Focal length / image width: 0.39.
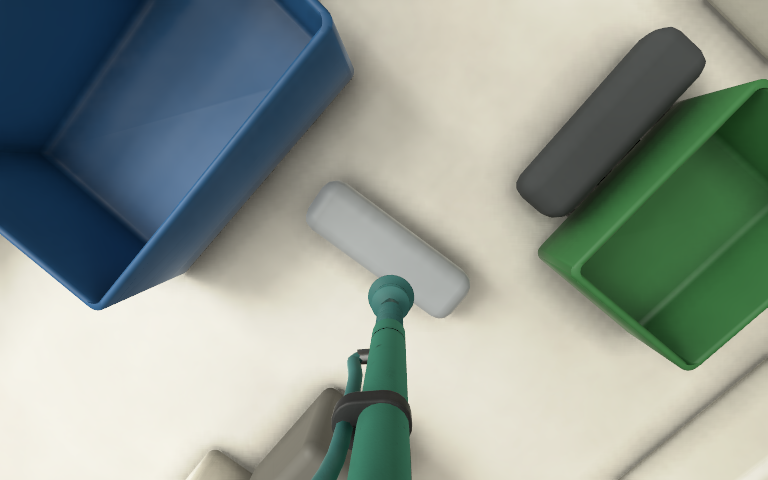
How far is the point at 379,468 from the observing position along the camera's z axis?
0.273 ft

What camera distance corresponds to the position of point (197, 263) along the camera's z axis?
1.447ft

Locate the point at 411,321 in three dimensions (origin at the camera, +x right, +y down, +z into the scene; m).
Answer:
(0.038, 0.113, 0.442)

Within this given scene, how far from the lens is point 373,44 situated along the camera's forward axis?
0.38 metres

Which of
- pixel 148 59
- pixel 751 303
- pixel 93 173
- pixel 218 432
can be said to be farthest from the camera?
pixel 218 432

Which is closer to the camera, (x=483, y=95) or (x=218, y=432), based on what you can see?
(x=483, y=95)

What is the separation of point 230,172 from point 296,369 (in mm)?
298

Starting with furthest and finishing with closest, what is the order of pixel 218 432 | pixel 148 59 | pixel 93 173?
pixel 218 432
pixel 93 173
pixel 148 59

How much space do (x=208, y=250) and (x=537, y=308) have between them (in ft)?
1.48

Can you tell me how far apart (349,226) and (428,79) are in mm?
199

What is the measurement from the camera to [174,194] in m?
0.42

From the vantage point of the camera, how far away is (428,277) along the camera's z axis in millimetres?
376

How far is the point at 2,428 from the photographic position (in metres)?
0.51

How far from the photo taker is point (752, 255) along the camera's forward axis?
1.187 ft

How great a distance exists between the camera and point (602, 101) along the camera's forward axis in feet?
1.10

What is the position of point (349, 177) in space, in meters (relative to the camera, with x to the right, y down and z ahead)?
(-0.044, -0.080, 0.408)

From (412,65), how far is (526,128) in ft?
0.51

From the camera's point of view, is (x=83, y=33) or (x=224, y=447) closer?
(x=83, y=33)

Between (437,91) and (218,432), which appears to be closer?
(437,91)

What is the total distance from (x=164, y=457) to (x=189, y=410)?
101 millimetres

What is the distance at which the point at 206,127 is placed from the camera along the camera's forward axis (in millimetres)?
397

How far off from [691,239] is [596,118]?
0.21 metres

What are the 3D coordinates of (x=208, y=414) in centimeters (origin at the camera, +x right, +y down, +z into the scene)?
(-26.8, 26.6, 48.8)
